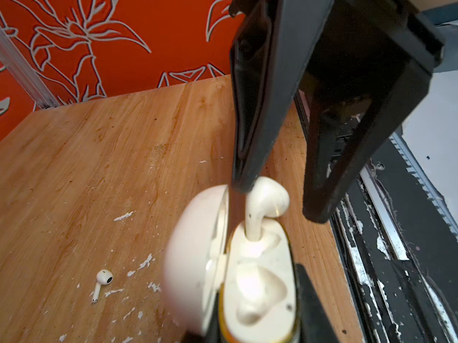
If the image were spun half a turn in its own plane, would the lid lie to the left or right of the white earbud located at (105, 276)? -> left
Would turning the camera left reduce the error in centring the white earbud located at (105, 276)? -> yes
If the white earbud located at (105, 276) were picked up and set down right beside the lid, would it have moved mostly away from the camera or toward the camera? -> toward the camera
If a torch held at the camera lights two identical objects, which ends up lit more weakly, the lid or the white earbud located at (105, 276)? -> the white earbud
